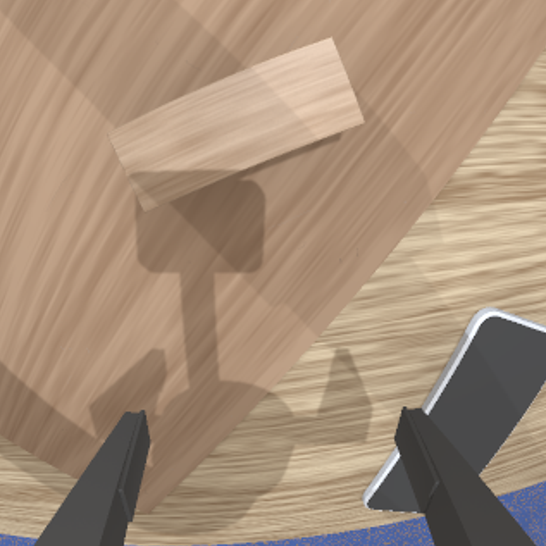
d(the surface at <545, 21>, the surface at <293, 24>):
5.0 inches
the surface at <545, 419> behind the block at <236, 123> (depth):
4.3 inches
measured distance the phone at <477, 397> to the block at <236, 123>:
7.8 inches
